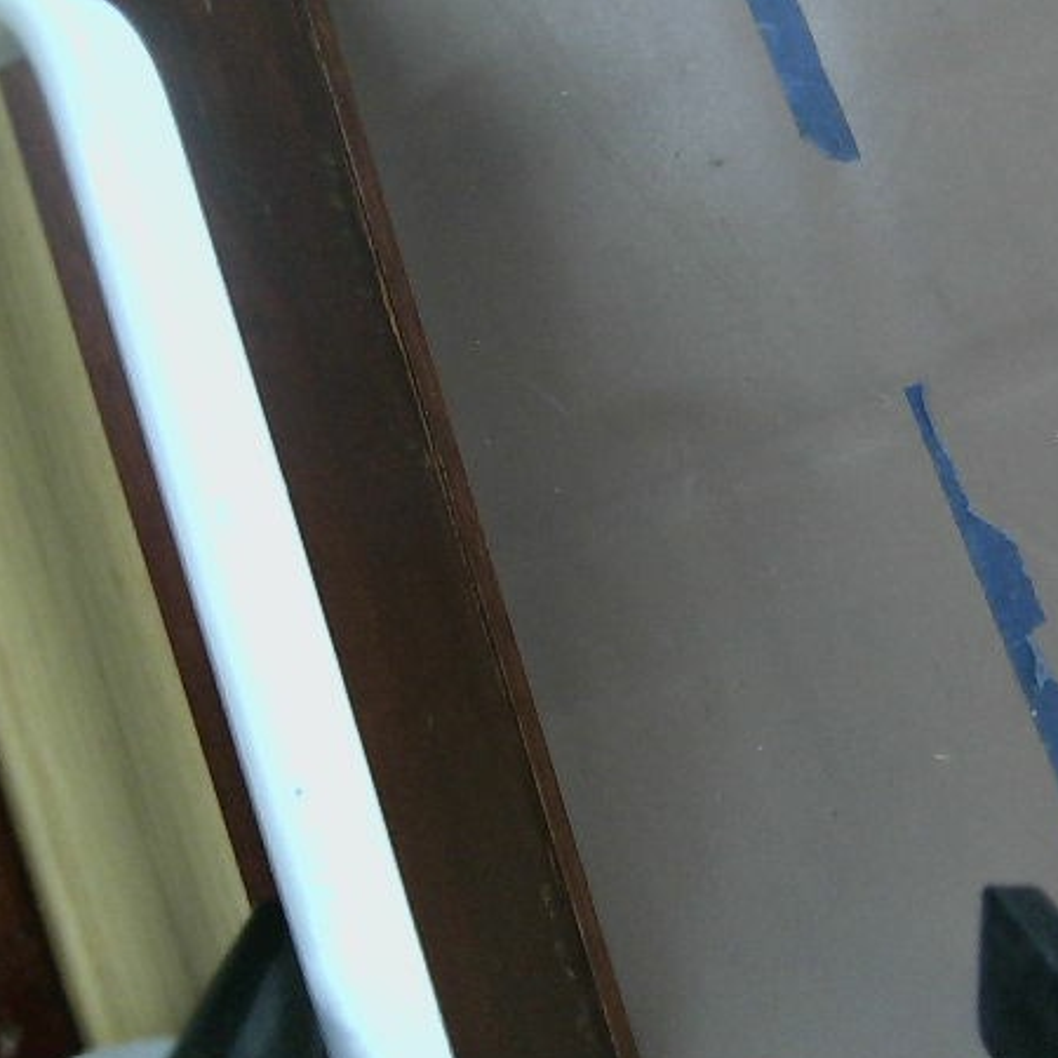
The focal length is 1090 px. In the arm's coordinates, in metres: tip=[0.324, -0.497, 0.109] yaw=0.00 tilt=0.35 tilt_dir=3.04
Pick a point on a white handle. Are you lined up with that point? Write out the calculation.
White handle: pixel (201, 480)
Going straight down, the gripper lands at: (767, 727)
Offset right in the picture ≈ -0.028 m
Offset up in the picture ≈ 0.067 m
Picture right, in the arm's axes = (cos(yaw), sin(yaw)) = (cos(0.00), sin(0.00)) = (1.000, 0.000)
Picture up, in the arm's axes = (-sin(yaw), cos(yaw)) = (0.000, 1.000)
Move = offset right · picture right + offset up · picture up = -0.028 · (1.000, 0.000) + 0.067 · (0.000, 1.000) = (-0.028, 0.067) m
Goal = tip + move = (0.324, -0.497) + (-0.028, 0.067) = (0.296, -0.430) m
Distance to move = √((-0.028)² + 0.067²) = 0.073 m
Lined up (within 0.02 m)? 0.073 ≥ 0.02, so no
